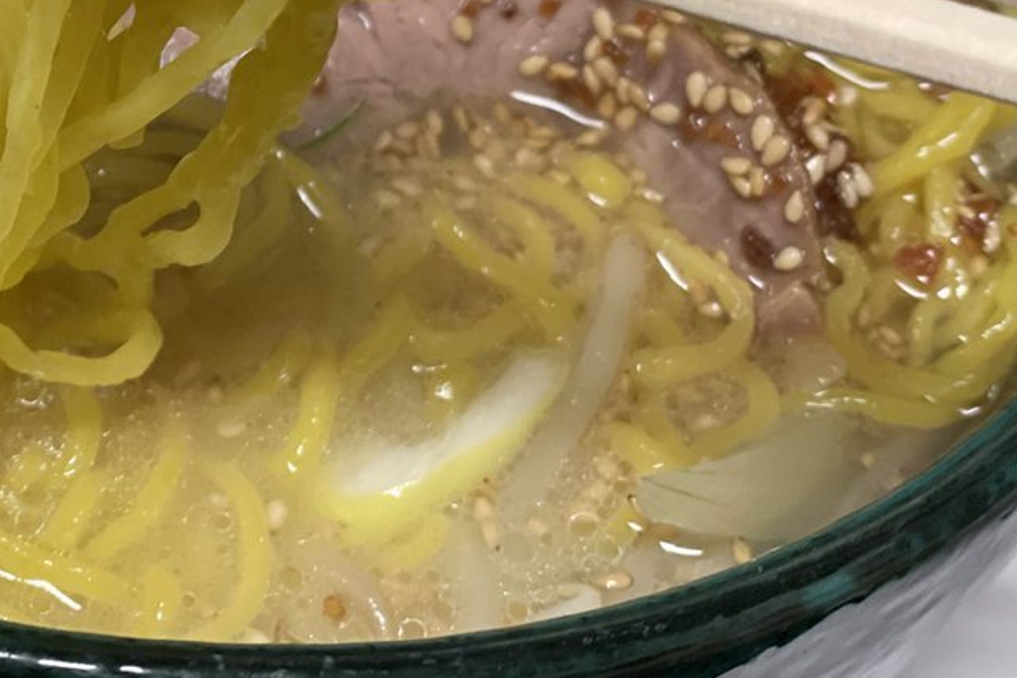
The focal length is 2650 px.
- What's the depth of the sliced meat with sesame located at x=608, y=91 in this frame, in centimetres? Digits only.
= 29.8
